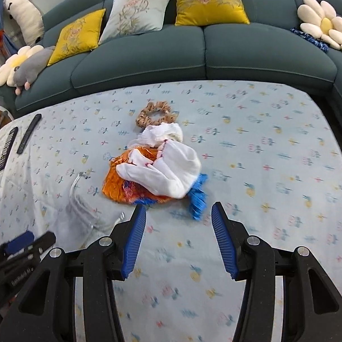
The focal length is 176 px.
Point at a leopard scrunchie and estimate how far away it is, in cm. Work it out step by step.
Position in the image: (154, 115)
Endpoints: (137, 116), (171, 109)
Size in pixels = √((171 - 137)² + (116 - 109)²) = 35 px
Actual size ≈ 6.7 cm
Depth = focal length × actual size / size in pixels = 176 × 6.7 / 35 = 33.7 cm
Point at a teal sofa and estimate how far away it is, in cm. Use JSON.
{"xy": [205, 51], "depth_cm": 62.6}
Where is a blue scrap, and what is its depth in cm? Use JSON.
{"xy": [197, 198], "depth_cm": 21.9}
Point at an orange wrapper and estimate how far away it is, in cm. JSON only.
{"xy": [121, 183], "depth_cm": 24.9}
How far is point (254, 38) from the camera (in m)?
0.595
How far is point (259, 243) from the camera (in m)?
0.074
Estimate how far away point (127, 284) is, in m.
0.185
